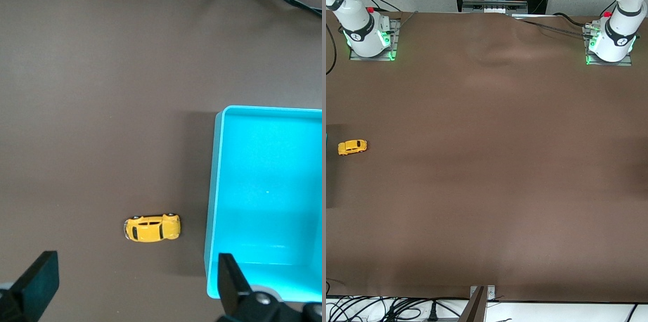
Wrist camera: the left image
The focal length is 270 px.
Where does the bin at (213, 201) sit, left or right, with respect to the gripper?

Right

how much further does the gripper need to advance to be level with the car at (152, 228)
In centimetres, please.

33.2 cm

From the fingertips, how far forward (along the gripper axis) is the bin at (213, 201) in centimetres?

27.3 cm

